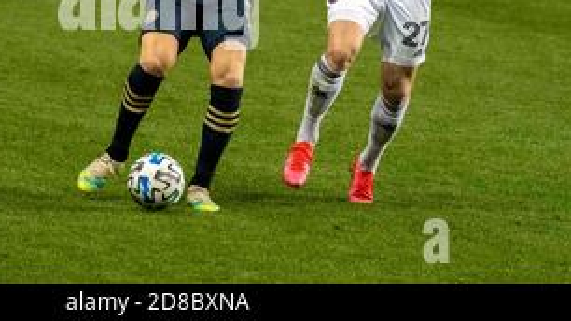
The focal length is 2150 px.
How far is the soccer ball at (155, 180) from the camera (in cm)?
1128.1
